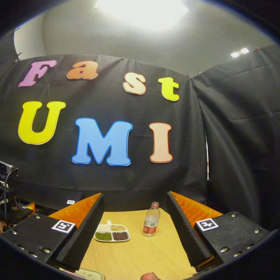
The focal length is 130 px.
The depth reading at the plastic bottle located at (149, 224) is 39.6 cm.
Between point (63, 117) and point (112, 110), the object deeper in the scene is point (112, 110).
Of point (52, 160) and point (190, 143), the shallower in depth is point (52, 160).
